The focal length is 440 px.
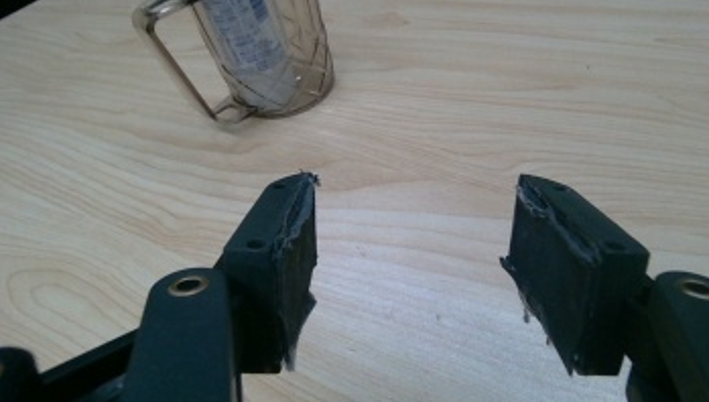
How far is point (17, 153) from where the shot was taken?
1.077ft

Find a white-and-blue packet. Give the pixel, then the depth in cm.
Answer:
[238,19], 23.8 cm

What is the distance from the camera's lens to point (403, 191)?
0.226 m

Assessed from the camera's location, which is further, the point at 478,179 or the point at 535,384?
the point at 478,179

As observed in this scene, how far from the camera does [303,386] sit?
0.557ft

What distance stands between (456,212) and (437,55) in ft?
0.471

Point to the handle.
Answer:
(177,49)

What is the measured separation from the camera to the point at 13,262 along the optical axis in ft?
0.817

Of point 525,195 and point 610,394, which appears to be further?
point 610,394

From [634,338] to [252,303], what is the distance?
0.063m

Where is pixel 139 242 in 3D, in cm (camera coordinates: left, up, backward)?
(11.4, -2.2, -24.0)

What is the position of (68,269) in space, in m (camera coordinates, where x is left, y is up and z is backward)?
(0.149, -0.035, -0.238)

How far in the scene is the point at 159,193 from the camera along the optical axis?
0.264 meters

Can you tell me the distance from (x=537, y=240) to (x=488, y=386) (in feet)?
0.292

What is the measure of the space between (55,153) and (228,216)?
0.166 metres

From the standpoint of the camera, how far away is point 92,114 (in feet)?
1.126

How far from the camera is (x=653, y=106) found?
23.1cm

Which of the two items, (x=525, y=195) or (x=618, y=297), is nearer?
(x=618, y=297)

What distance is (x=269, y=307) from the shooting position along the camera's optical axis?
0.075 m
